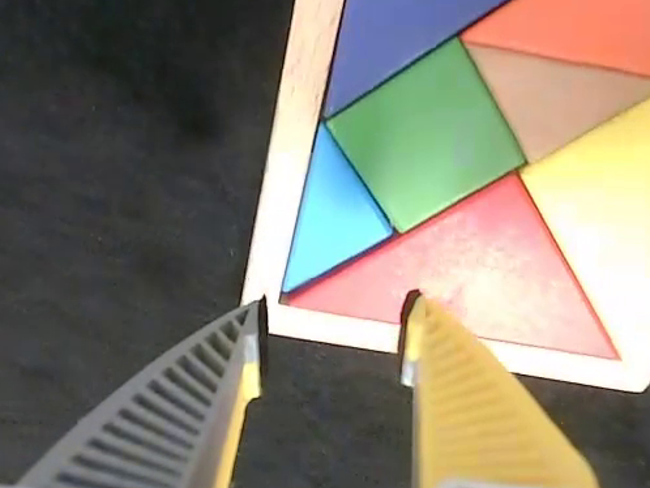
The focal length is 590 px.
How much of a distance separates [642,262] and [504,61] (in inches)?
2.58

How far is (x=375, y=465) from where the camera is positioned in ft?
0.640

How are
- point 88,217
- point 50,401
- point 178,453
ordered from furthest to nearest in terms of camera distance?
point 50,401 > point 88,217 > point 178,453

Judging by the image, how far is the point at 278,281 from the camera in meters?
0.158

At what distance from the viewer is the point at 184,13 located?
131mm

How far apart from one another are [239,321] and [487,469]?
57mm

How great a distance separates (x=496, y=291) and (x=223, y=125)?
0.083 m

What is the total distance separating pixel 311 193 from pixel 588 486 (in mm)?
89

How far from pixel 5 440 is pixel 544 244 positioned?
17.5 cm

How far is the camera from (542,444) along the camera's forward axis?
8.7 cm

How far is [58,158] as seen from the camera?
146 mm

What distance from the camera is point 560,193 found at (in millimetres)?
147

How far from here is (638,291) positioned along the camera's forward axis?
16.0 centimetres

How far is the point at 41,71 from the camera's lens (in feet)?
0.448

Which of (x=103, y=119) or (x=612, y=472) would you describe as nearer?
(x=103, y=119)

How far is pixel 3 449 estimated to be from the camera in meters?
0.192

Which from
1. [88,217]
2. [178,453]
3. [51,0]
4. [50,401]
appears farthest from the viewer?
[50,401]

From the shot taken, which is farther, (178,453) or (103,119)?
(103,119)

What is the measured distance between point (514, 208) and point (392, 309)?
0.041 meters

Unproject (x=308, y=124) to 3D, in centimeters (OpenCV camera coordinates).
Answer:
(-0.4, -2.8, 13.9)

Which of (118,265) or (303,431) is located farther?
(303,431)

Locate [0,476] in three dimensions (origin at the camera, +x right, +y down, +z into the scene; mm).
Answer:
(-109, 78, 198)

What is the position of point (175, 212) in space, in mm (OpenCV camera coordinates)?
(-39, -8, 153)
